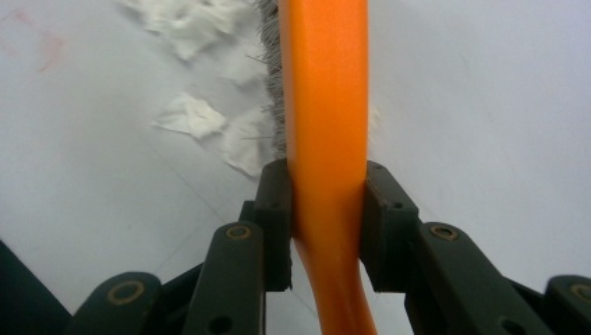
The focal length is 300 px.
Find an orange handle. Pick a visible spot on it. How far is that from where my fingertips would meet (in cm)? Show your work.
Where the fingertips would meet: pixel (318, 190), depth ≈ 11.2 cm
Orange handle: pixel (322, 24), depth ≈ 7.8 cm
Forward = object depth − fingertip depth = 7.8 − 11.2 = -3.4 cm
Right of the fingertips ≈ -0.2 cm
Down from the fingertips ≈ -4.6 cm
Distance = √(forward² + right² + down²) = √((-3.4)² + (-0.2)² + (-4.6)²) = 5.7 cm
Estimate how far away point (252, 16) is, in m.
0.195
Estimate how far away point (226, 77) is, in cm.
19.3
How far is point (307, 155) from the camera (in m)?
0.086
